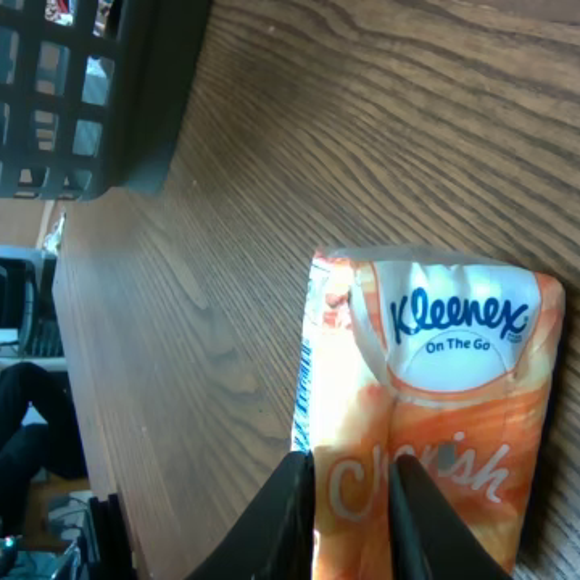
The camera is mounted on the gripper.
### Quick check: fingertips to the packet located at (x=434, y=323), along the approach axis, how far? Report lengths in millimeters. No need to be exact. Answer in JSON.
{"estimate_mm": 17}

### Compared with the jaws, is the packet on the left or the right? Answer in JSON.
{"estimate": "right"}

